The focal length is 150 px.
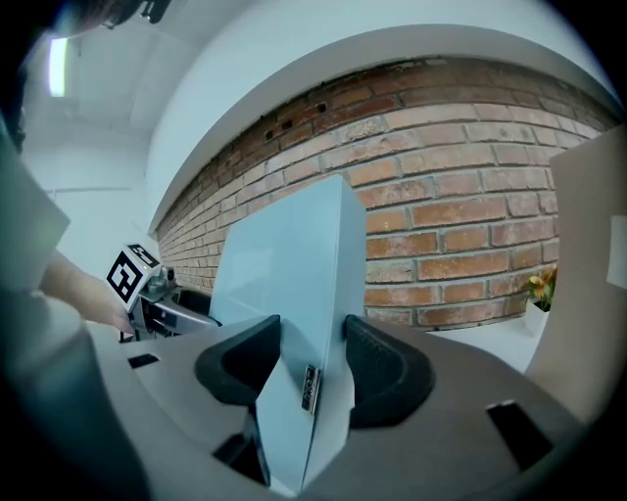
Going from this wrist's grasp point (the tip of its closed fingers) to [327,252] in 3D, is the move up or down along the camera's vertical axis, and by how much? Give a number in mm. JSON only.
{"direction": "up", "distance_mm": 48}

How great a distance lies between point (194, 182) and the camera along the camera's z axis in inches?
27.54

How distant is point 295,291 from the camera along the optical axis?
0.326 feet

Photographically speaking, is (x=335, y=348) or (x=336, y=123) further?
(x=336, y=123)

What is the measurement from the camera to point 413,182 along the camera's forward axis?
0.268 meters

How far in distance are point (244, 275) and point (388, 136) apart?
0.395m

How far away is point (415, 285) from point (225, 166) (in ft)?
2.593

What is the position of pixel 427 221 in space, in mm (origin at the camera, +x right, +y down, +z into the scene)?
(240, -52, 267)

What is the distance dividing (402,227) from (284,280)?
0.291 m

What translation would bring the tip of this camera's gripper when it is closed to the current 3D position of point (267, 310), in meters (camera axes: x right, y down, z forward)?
(-0.029, -0.003, 0.000)

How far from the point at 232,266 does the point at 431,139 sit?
17.33 inches

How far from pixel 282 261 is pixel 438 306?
37.2cm

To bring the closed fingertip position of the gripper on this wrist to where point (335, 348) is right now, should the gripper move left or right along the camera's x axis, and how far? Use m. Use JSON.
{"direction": "right", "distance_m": 0.020}

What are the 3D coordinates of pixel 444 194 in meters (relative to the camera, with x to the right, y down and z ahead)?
(0.273, -0.109, 0.242)

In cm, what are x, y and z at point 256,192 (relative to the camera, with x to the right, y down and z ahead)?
(-19.8, -18.4, 47.0)

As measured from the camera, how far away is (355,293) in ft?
0.330

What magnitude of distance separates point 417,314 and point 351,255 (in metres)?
0.332

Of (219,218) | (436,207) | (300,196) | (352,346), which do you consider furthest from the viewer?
(219,218)

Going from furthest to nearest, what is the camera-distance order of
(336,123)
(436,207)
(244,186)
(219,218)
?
(219,218)
(244,186)
(336,123)
(436,207)

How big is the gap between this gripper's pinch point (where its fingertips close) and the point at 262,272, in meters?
0.049

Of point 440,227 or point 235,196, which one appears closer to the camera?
point 440,227

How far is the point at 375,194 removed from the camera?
0.309 meters

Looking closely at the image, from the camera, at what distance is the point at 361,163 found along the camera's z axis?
314 mm

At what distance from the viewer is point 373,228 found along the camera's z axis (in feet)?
1.055

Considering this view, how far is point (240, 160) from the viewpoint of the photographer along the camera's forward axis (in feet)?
1.622

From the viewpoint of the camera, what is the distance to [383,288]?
0.325 metres

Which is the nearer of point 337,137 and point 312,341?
point 312,341
